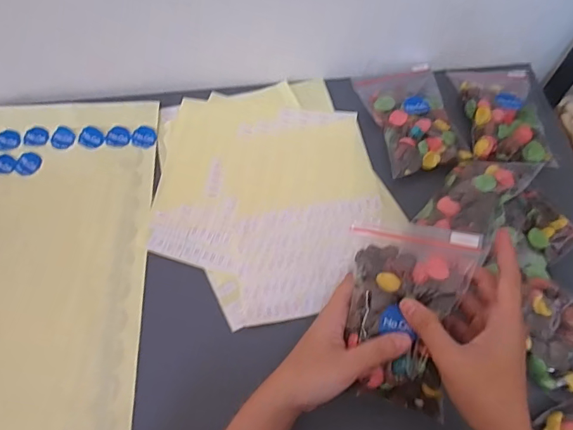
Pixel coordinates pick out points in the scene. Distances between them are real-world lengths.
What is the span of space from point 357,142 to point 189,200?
0.20 meters

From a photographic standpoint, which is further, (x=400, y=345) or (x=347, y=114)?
(x=347, y=114)

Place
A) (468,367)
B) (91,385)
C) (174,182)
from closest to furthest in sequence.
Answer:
(468,367), (91,385), (174,182)

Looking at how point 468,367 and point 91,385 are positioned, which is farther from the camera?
point 91,385

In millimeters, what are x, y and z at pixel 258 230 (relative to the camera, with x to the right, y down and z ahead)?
(-29, 16, 457)

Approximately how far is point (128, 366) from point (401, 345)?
250 millimetres

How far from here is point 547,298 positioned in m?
0.38

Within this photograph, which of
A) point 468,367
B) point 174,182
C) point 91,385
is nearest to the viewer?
point 468,367

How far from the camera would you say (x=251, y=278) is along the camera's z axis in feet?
1.44

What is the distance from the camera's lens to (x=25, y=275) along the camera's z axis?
434 mm

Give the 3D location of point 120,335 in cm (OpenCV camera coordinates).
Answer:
(-15.6, 11.3, 42.3)

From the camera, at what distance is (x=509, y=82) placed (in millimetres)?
526

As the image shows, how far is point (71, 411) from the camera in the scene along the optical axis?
39.8 cm

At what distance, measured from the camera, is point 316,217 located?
0.46 meters

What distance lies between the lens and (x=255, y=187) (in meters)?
0.47

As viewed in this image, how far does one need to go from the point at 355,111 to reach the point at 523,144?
0.610 ft

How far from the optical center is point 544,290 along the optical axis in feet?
1.27

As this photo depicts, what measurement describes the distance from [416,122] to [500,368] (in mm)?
277

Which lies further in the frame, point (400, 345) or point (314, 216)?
point (314, 216)

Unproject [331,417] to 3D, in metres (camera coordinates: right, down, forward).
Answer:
(0.038, 0.169, 0.373)

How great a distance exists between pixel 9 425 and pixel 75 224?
0.19 meters

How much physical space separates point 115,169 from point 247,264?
187 millimetres

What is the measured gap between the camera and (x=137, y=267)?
450 mm
